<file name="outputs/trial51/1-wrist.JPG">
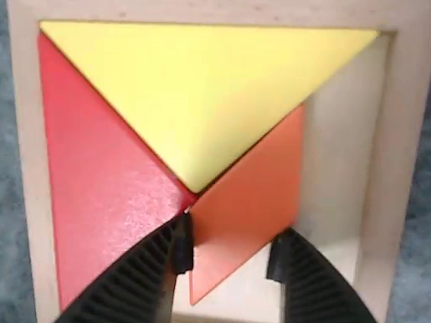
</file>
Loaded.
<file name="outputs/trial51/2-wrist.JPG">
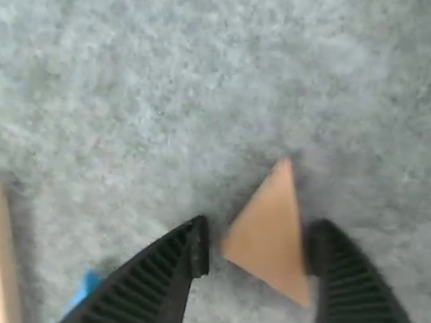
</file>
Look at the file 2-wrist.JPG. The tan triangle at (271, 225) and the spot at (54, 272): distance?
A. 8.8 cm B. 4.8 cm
A
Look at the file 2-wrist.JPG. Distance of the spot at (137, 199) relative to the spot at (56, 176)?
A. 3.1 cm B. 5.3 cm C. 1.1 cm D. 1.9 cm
A
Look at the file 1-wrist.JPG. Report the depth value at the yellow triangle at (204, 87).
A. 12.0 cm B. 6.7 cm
A
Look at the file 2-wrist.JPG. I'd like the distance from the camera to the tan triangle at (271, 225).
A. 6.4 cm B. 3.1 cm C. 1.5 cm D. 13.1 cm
D
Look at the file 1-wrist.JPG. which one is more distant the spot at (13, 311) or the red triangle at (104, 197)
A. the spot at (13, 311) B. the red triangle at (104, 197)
A
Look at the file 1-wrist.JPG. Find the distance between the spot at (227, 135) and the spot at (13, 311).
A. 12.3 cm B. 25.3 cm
A
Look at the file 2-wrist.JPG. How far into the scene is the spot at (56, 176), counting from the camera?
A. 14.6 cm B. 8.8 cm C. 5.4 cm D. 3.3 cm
A
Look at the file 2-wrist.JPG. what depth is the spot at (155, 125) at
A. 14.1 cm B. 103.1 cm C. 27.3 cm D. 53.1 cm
A
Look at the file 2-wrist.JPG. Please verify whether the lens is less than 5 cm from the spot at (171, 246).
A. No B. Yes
A
